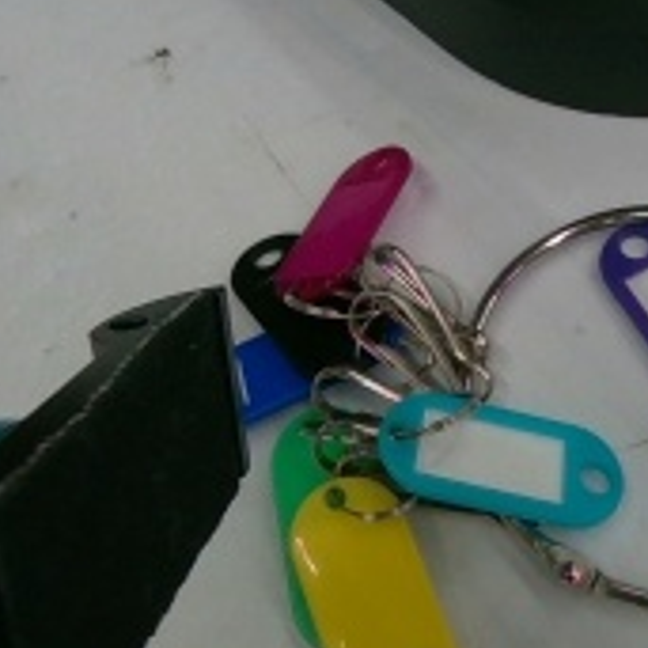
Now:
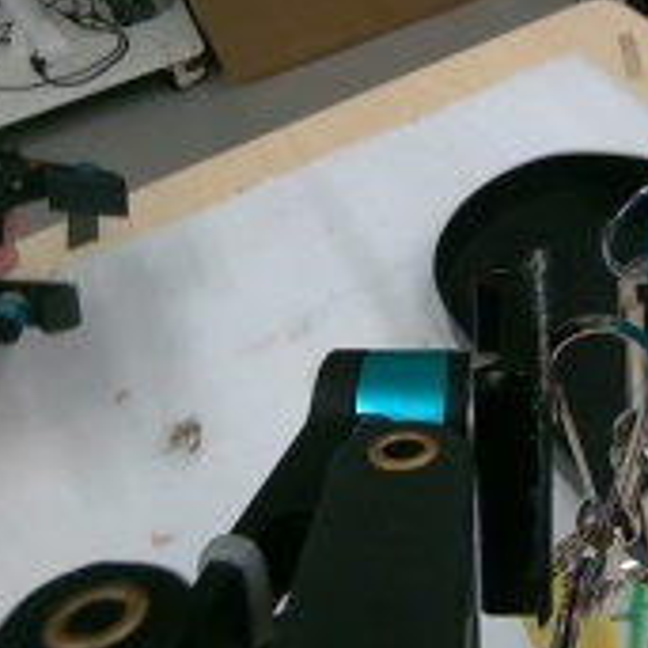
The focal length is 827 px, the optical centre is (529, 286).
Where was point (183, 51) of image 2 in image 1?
out of view
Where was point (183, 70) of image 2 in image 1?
out of view
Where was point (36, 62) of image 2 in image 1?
out of view
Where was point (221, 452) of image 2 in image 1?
out of view
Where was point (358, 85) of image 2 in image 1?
out of view
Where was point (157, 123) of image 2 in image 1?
out of view
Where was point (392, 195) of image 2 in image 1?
out of view
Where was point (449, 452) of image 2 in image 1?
on the gripper
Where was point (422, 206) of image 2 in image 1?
out of view
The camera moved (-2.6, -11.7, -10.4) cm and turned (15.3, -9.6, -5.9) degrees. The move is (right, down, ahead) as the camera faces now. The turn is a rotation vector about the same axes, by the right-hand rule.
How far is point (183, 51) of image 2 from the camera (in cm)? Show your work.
Match in image 1: out of view, so can't triangulate
Depth by eye: about 188.1 cm
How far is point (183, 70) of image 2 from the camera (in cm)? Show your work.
Match in image 1: out of view, so can't triangulate
Depth by eye: about 188.8 cm
